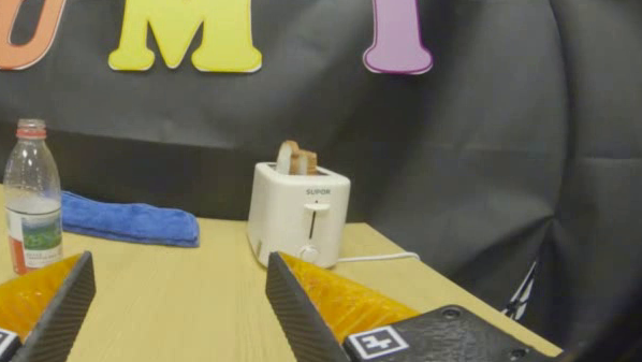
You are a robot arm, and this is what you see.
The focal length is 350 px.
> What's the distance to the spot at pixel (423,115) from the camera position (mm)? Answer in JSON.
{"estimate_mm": 726}
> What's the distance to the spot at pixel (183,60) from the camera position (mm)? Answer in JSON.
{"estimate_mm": 668}
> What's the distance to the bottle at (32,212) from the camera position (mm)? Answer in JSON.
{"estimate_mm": 256}
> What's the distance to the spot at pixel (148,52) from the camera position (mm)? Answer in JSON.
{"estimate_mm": 657}
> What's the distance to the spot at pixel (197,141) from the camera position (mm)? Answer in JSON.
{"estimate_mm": 696}
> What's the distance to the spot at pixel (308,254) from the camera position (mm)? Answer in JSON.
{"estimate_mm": 485}
